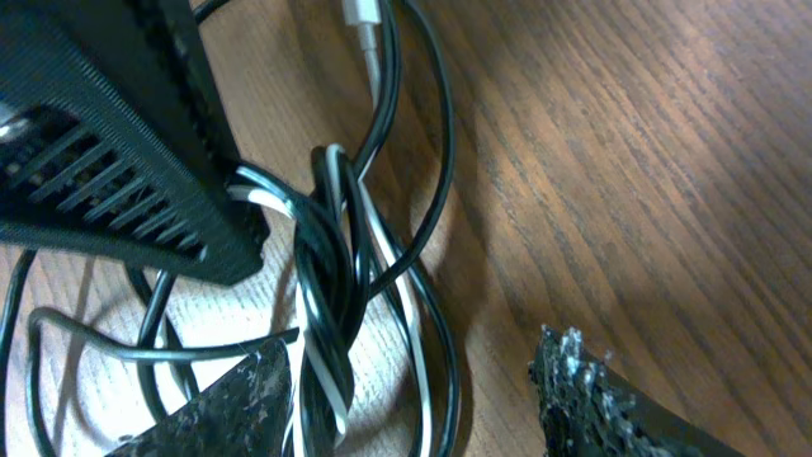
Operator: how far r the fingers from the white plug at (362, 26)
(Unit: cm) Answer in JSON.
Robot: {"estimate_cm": 15.2}
